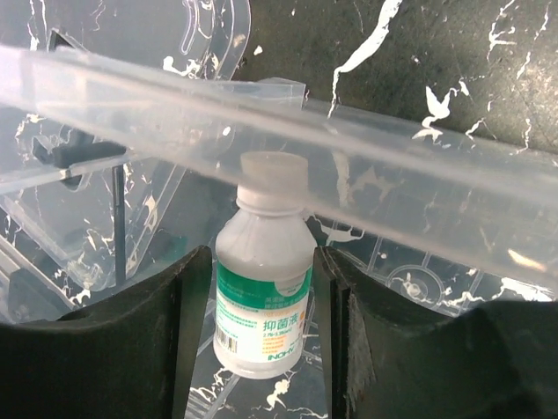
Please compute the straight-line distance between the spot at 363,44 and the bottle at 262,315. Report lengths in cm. 11.7 cm.
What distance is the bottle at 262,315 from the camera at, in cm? 14.1 cm.
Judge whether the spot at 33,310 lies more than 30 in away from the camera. Nope.
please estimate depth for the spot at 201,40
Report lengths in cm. 16.9 cm.
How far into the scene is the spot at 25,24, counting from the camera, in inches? 8.5 in.
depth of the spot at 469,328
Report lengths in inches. 1.5 in.
